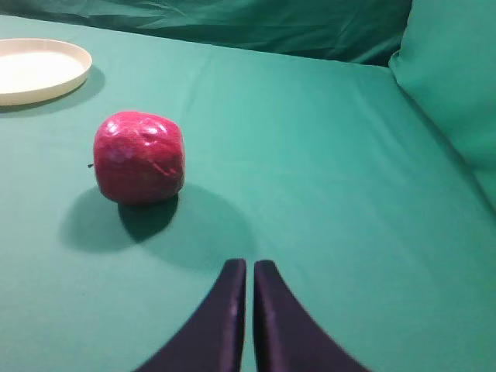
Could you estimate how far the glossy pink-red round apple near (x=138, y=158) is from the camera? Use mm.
Its depth is about 291 mm.
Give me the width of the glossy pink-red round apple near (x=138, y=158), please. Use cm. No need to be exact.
I'd estimate 7 cm.
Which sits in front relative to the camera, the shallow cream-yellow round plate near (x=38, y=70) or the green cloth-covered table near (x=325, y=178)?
That's the green cloth-covered table.
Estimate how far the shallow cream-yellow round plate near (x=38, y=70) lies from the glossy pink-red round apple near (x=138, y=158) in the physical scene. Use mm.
My estimate is 334 mm.
